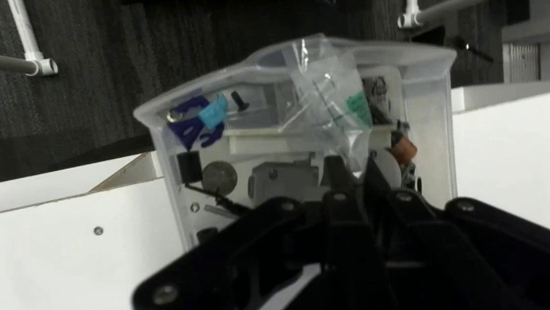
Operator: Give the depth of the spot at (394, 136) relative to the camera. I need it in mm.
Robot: approximately 224 mm
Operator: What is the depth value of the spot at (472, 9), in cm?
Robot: approximately 120.8 cm
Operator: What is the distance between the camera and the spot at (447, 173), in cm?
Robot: approximately 20.8 cm
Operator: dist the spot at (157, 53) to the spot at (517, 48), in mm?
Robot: approximately 1187 mm
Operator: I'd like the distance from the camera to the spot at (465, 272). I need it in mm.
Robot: approximately 81 mm
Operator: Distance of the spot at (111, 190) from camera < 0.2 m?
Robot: no
